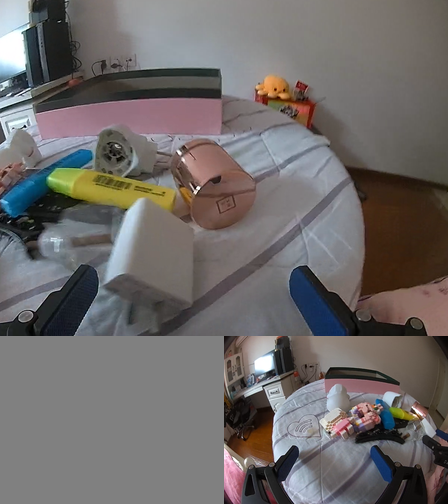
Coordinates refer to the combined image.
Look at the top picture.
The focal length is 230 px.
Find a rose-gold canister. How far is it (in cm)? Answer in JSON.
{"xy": [216, 186], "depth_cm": 13.8}
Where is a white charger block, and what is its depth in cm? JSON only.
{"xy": [152, 257], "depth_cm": 9.7}
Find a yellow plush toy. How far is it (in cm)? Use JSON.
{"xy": [273, 86], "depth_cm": 104.3}
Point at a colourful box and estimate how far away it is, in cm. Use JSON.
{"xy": [293, 110], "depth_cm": 109.1}
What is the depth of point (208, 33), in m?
1.039
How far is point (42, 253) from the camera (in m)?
0.128
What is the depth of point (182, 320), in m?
0.102
